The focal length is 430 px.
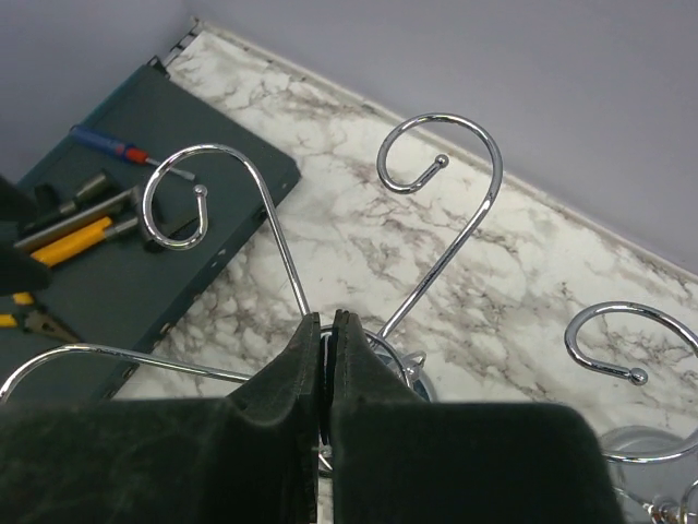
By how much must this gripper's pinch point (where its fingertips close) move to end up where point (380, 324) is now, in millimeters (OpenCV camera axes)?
(38, 49, 347)

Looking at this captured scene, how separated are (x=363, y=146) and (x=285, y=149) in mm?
108

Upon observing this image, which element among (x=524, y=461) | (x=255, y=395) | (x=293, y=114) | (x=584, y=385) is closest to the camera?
(x=524, y=461)

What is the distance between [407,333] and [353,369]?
0.405 metres

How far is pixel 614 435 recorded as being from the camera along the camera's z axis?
0.031 metres

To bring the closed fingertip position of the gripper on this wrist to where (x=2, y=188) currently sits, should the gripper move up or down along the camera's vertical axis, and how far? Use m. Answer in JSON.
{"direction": "up", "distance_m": 0.071}

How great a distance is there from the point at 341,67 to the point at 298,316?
345mm

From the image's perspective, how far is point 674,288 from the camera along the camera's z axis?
0.479m

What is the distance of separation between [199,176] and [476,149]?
1.158ft

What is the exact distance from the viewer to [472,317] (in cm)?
48.9

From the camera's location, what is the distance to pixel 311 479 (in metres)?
0.098

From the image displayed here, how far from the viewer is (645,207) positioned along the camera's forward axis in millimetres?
460

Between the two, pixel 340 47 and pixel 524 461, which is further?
pixel 340 47

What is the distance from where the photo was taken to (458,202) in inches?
21.17

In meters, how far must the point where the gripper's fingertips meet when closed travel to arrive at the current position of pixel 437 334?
0.357

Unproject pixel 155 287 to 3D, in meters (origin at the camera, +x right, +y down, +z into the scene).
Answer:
(-0.226, 0.026, 0.488)

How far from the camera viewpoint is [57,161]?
21.98 inches

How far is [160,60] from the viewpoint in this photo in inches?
26.59

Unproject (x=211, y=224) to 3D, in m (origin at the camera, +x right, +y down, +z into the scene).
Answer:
(-0.168, -0.048, 0.507)

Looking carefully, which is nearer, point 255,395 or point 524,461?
point 524,461

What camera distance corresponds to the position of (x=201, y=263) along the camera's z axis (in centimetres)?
49.2

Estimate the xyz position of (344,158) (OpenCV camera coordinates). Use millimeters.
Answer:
(-11, -142, 573)

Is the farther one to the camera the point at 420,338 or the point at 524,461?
the point at 420,338

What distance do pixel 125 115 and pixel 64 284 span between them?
23.9 centimetres

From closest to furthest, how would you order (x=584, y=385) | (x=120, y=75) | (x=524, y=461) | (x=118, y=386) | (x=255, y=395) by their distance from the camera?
(x=524, y=461) < (x=255, y=395) < (x=584, y=385) < (x=118, y=386) < (x=120, y=75)

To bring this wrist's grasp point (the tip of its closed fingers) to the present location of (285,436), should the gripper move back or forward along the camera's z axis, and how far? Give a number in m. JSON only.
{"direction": "back", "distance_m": 0.084}

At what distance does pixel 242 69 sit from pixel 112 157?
0.231 meters
